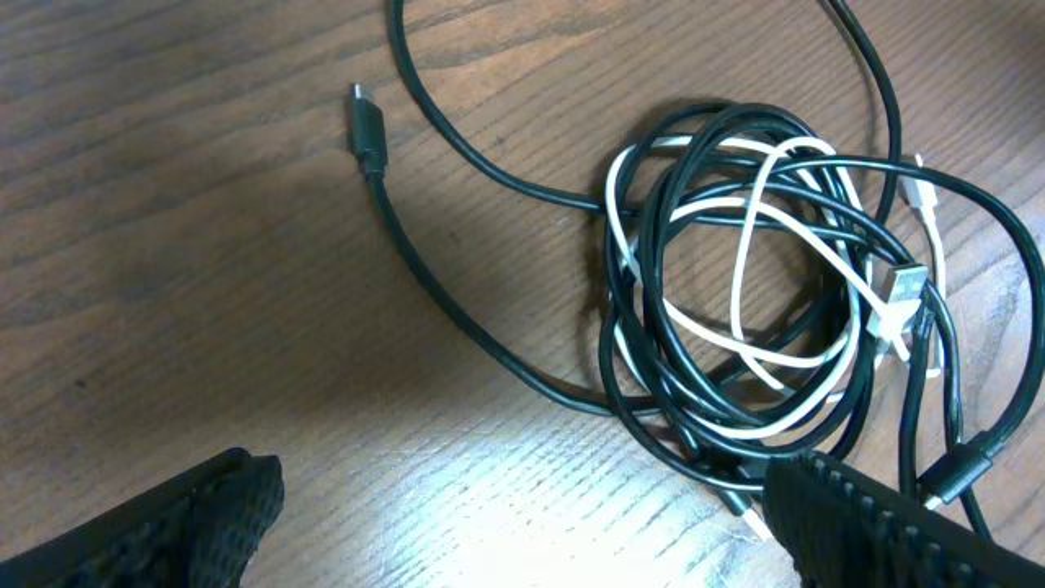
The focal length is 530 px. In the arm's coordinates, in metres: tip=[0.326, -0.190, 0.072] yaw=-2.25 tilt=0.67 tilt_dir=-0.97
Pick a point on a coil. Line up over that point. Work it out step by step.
Coil: at (637, 329)
Where the gripper would land: (468, 441)
Gap right in the picture ≈ 0.049 m
Gap up in the picture ≈ 0.036 m
Picture right, in the arm's axes = (cos(yaw), sin(yaw)) = (cos(-2.25), sin(-2.25)) = (-0.628, -0.778)
Picture up, in the arm's axes = (-sin(yaw), cos(yaw)) = (0.778, -0.628)
Move = gap right × picture right + gap up × picture up = 0.049 × (-0.628, -0.778) + 0.036 × (0.778, -0.628) = (-0.003, -0.061) m
Target = tip + move = (0.326, -0.190) + (-0.003, -0.061) = (0.323, -0.251) m
Length of the move = √((-0.003)² + (-0.061)²) = 0.061 m
Lined up already (within 0.02 m)? 0.061 ≥ 0.02, so no
